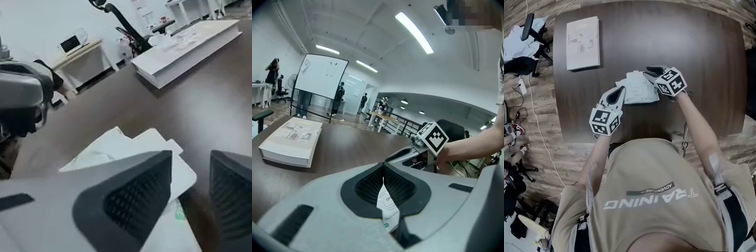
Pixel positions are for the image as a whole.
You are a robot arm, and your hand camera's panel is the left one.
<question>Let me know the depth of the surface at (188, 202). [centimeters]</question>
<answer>Around 14.9 cm.</answer>
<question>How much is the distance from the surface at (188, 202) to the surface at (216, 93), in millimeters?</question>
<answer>~158 mm</answer>
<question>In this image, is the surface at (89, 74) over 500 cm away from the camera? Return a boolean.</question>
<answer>False</answer>
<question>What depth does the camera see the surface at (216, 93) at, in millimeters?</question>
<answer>Somewhere near 214 mm.</answer>
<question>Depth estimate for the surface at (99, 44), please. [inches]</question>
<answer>About 88.0 in from the camera.</answer>
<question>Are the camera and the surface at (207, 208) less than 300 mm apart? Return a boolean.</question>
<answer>True</answer>
